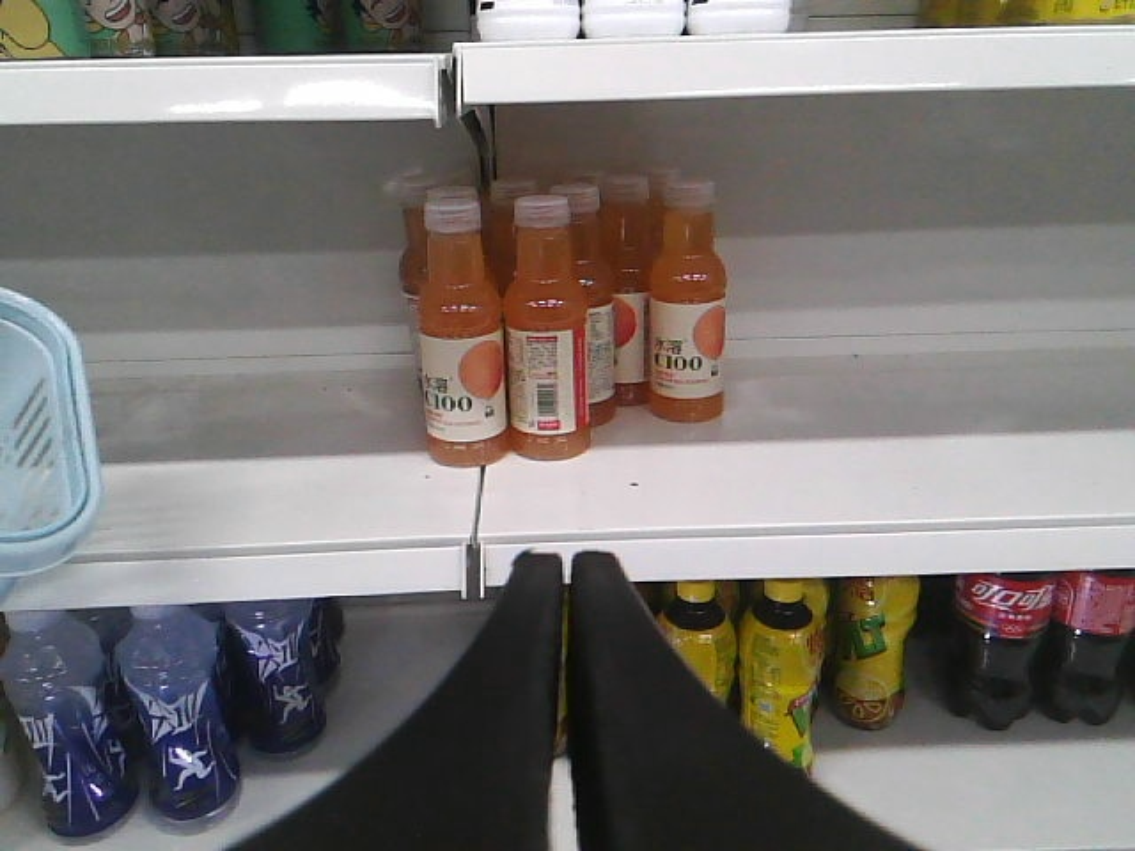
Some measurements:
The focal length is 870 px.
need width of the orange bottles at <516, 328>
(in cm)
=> 5.9 centimetres
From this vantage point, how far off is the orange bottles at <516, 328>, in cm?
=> 64.4 centimetres
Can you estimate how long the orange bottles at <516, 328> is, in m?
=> 0.199 metres
